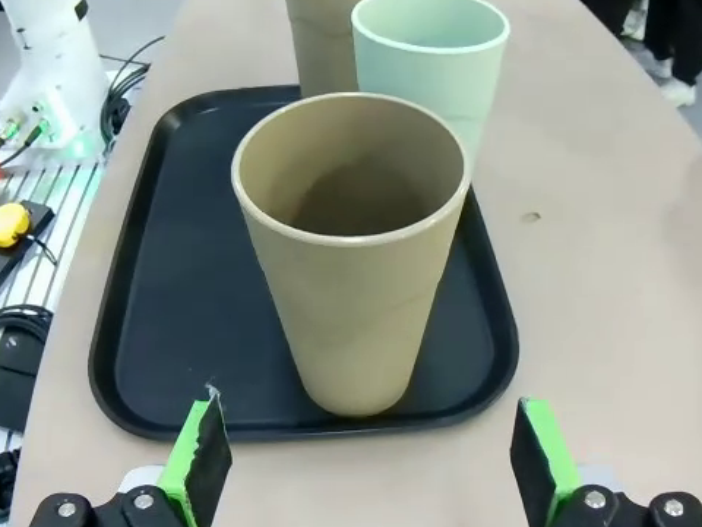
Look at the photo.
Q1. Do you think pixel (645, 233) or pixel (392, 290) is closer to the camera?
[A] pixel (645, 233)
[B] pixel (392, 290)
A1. [B] pixel (392, 290)

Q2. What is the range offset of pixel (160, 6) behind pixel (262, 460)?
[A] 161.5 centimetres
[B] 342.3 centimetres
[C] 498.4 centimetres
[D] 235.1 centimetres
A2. [D] 235.1 centimetres

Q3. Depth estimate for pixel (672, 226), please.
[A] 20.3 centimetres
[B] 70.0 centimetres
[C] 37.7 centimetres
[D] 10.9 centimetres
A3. [C] 37.7 centimetres

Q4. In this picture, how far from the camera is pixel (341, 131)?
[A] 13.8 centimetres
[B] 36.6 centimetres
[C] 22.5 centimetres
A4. [C] 22.5 centimetres

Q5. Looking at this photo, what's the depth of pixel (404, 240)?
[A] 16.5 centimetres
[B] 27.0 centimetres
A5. [A] 16.5 centimetres

